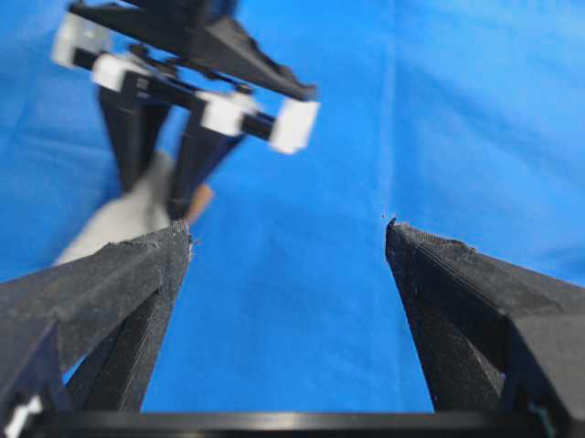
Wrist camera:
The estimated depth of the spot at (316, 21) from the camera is 0.50 m.
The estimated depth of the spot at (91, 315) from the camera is 0.10 m.
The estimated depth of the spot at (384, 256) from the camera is 0.40 m.
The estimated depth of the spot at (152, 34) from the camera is 0.27 m.
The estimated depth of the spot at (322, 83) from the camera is 0.47 m.
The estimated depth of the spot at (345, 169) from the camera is 0.43 m.
